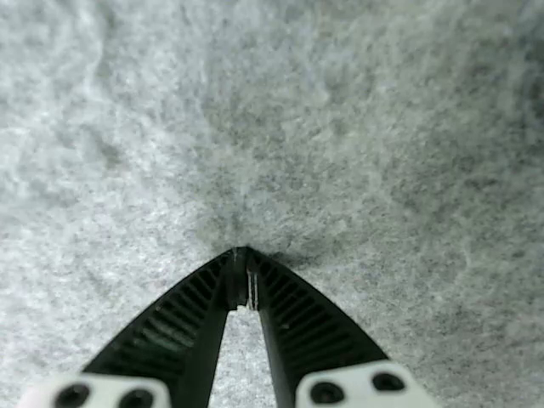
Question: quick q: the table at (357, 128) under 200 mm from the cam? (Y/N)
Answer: Y

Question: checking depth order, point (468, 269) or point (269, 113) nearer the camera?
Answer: Point (269, 113)

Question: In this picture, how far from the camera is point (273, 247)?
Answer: 139 mm

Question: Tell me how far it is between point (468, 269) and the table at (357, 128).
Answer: 71 mm

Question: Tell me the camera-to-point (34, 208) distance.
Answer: 129 mm

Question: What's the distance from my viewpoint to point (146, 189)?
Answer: 126 mm

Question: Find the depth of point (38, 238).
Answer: 136 mm

